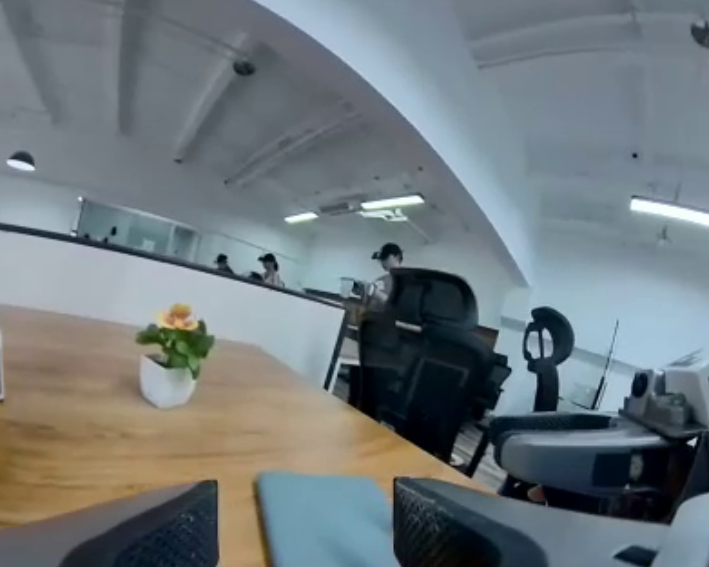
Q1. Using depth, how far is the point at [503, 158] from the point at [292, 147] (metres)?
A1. It's about 3.00 meters.

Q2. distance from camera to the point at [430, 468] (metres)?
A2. About 0.39 meters from the camera.

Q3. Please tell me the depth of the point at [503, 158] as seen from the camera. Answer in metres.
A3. Estimated at 2.80 meters.

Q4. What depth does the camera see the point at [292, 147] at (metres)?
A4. 4.26 meters from the camera.

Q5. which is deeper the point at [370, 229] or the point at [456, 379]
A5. Probably the point at [370, 229].

